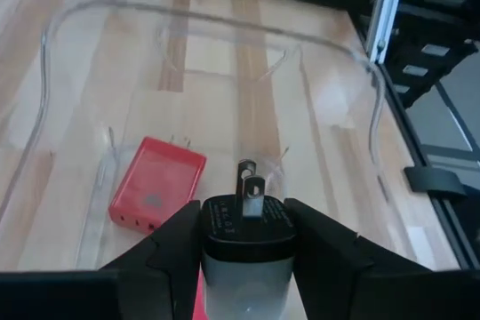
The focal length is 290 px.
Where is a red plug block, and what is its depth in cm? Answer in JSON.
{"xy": [157, 187], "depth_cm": 17.7}
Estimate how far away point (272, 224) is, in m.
0.087
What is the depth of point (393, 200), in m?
0.257
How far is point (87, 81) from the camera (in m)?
0.254
